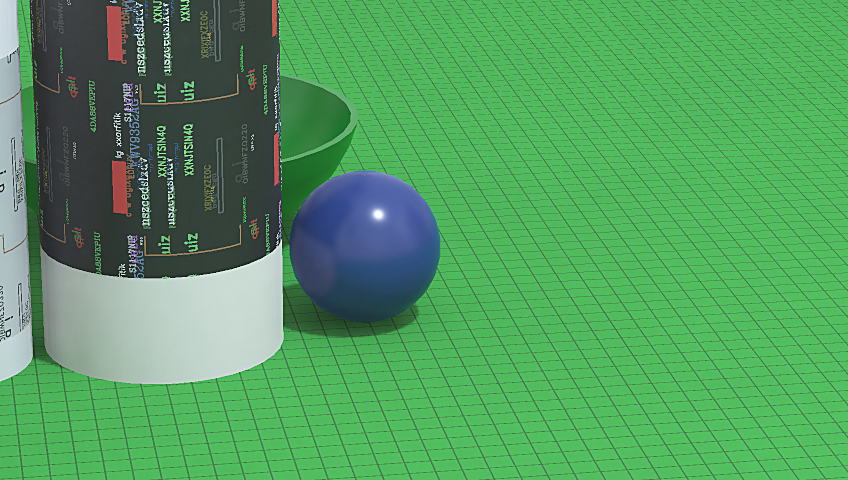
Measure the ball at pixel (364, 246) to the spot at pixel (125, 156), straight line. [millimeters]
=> Measured in 3D, the distance from the ball at pixel (364, 246) to the spot at pixel (125, 156) is 102 mm.
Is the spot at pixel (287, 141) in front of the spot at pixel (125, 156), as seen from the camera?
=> no
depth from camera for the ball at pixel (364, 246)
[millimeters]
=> The ball at pixel (364, 246) has a depth from the camera of 1036 mm.
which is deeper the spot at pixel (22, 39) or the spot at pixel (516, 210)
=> As for the spot at pixel (22, 39) and the spot at pixel (516, 210), the farther away is the spot at pixel (22, 39).
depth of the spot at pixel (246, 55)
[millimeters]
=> The image puts the spot at pixel (246, 55) at a depth of 987 mm.
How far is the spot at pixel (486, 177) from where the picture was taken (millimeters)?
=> In this image, the depth of the spot at pixel (486, 177) is roughly 1235 mm.
